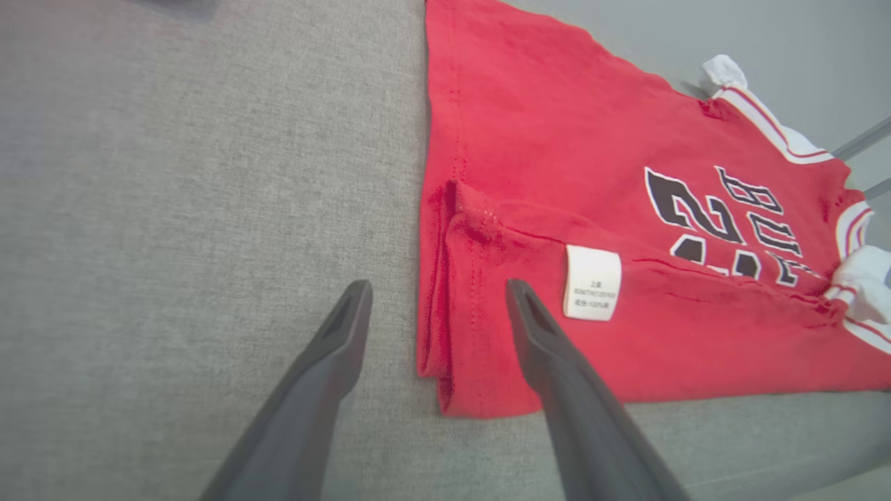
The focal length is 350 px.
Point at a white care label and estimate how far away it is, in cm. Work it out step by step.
Location: (592, 282)
Edges: (590, 320), (595, 249)
Apparent size = √((595 - 590)² + (320 - 249)²) = 71 px
True size ≈ 3.1 cm
Distance from the camera = focal length × true size / apparent size = 350 × 3.1 / 71 = 15.3 cm
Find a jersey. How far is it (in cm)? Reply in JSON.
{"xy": [556, 175], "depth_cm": 17.4}
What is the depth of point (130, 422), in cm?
8.3
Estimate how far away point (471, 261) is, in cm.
13.1
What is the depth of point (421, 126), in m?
0.158
